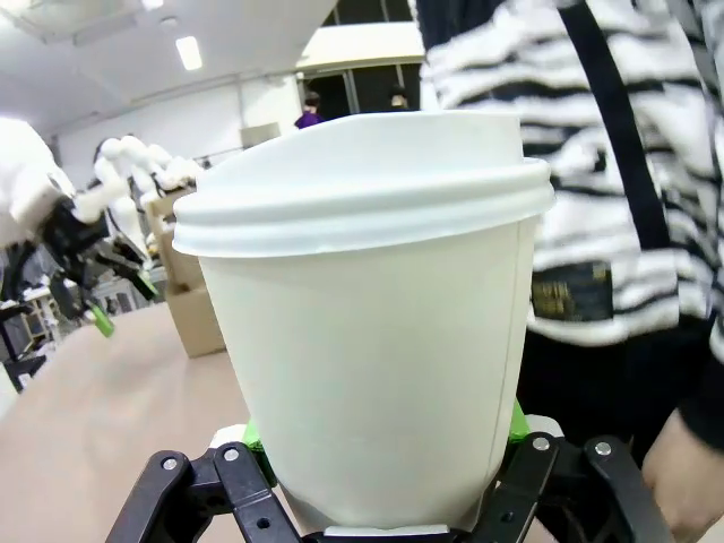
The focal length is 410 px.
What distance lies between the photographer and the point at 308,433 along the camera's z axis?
7.8 cm

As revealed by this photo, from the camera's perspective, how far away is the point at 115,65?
11.291 ft

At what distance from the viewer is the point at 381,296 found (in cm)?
6.3

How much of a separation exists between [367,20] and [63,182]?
636.6cm

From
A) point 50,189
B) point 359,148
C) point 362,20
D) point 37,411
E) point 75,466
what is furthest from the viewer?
point 362,20

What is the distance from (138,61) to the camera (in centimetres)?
360.8

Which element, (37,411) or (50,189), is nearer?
(50,189)

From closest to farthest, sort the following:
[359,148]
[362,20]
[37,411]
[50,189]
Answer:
[359,148] < [50,189] < [37,411] < [362,20]

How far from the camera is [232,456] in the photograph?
0.10 m

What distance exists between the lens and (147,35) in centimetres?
299.5

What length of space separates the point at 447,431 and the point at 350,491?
0.03 m

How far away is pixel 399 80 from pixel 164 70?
3.62 m

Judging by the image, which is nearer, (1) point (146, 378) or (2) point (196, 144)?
(1) point (146, 378)

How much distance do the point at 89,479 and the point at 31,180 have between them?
355 millimetres

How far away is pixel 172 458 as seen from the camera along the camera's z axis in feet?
0.30

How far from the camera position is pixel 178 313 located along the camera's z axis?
522 mm

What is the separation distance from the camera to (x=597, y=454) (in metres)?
0.08

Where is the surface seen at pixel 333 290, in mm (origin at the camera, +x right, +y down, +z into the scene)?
(-4, 1, 63)

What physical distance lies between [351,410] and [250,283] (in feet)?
0.10

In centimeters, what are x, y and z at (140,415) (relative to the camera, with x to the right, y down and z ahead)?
(-25.8, 15.6, 41.4)

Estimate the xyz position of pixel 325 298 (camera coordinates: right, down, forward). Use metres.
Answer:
(-0.006, 0.003, 0.064)

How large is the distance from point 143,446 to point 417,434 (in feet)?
1.29

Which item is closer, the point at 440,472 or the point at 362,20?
the point at 440,472
